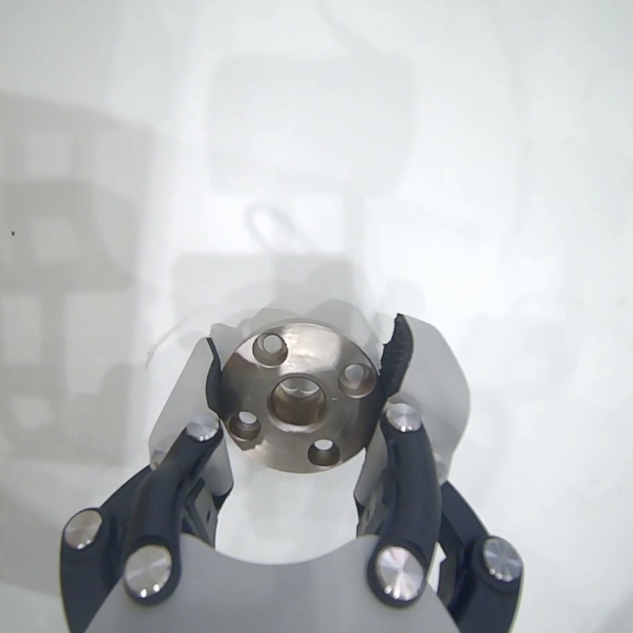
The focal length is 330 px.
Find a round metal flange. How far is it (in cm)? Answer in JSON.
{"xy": [300, 401], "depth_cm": 10.1}
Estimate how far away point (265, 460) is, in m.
0.101
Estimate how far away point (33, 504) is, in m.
0.153
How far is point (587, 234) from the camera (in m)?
0.122
